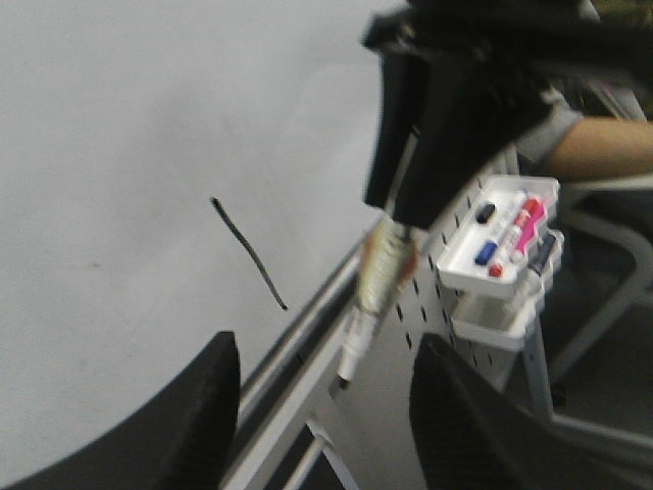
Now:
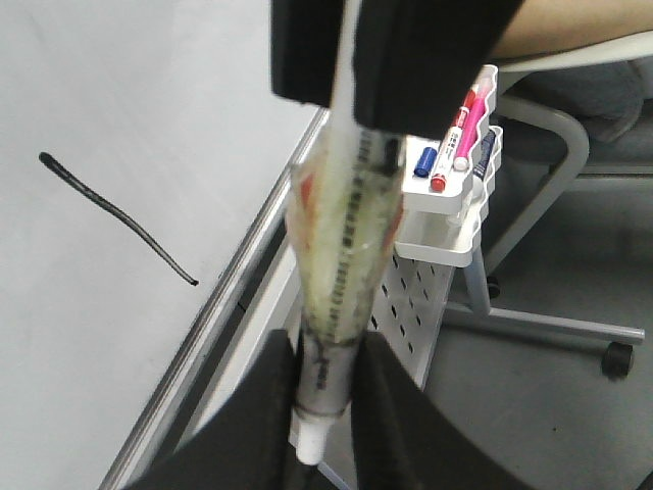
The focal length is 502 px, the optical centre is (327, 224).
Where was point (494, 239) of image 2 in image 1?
[561, 347]
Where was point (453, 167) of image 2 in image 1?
[510, 260]
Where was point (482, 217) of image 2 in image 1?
[537, 309]
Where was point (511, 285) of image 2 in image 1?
[579, 396]
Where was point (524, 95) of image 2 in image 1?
[593, 210]
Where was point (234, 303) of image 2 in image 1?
[310, 332]
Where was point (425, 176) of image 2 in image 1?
[484, 264]
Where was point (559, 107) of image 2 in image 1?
[629, 224]
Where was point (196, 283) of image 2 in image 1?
[286, 308]
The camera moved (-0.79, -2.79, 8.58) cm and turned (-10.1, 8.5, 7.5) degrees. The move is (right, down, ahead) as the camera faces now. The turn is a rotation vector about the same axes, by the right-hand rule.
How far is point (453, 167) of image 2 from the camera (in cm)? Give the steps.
Match in image 1: (510, 260)
Lens distortion: small
Corrected for the turn = (510, 260) rotated by (10.1, -8.5, -7.5) degrees = (428, 153)
Disparity in x = 428 - 453 = -25 px
Pixels from centre = 428 - 327 = 101 px
Depth = (focal length * move right - pixels from centre * move ahead) / disparity = (502 * (-0.79) - 101 * 8.58) / (-25) = (-396.58 - 866.58) / (-25) = -1263.16 / (-25) = 50.5 cm
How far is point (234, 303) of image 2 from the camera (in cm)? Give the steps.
Match in image 1: (310, 332)
Lens distortion: small
Corrected for the turn = (310, 332) rotated by (10.1, -8.5, -7.5) degrees = (244, 249)
Disparity in y = 249 - 303 = -54 px
Pixels from centre = 249 - 224 = 25 px
Depth = (focal length * move down - pixels from centre * move ahead) / disparity = (502 * (-2.79) - 25 * 8.58) / (-54) = (-1400.58 - 214.5) / (-54) = -1615.08 / (-54) = 29.9 cm
